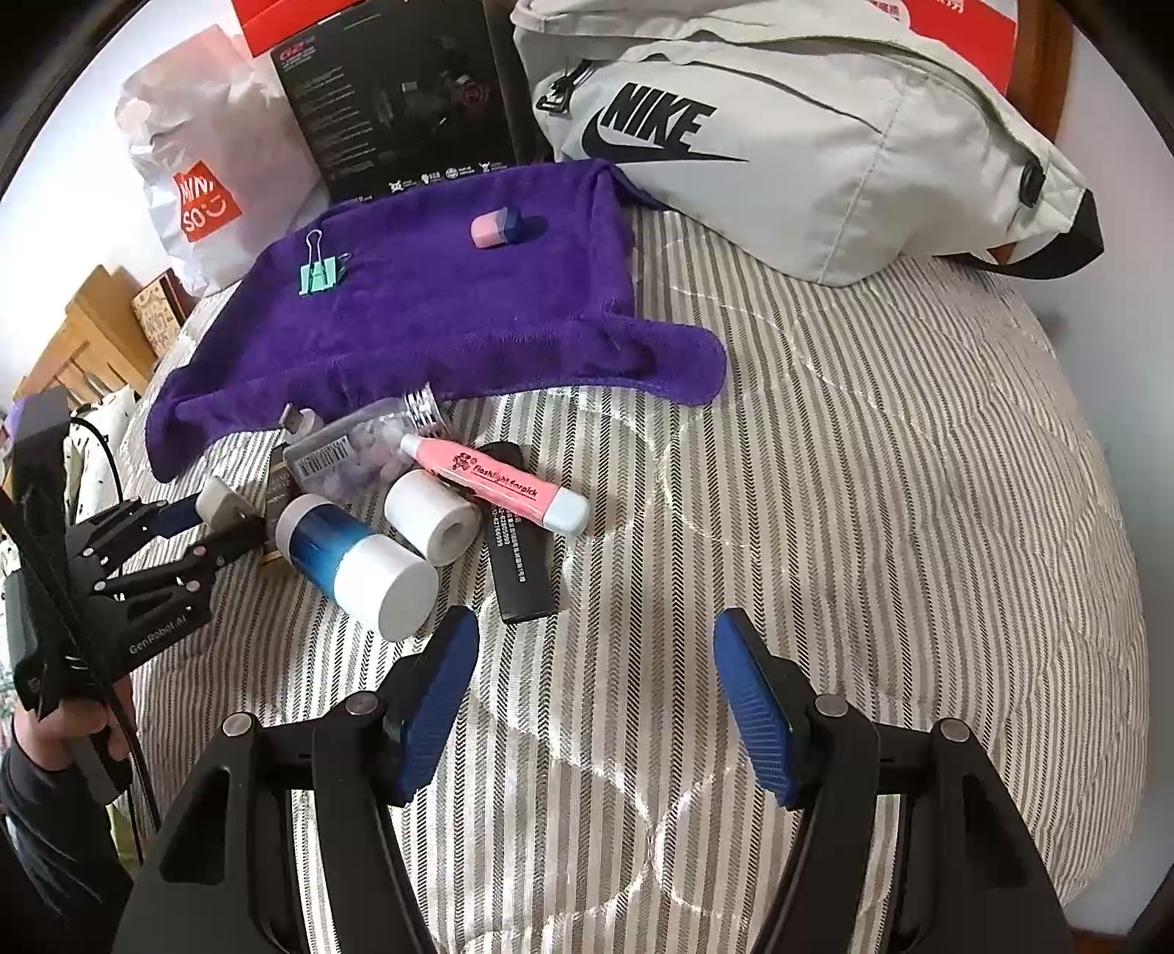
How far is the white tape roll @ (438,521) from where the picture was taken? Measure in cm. Its depth is about 16.5cm.
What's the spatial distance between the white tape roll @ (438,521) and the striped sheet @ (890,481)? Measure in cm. approx 20.0cm
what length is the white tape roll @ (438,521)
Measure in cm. Around 4.0cm, longest side.
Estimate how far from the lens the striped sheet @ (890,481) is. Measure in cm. Around 18.0cm.
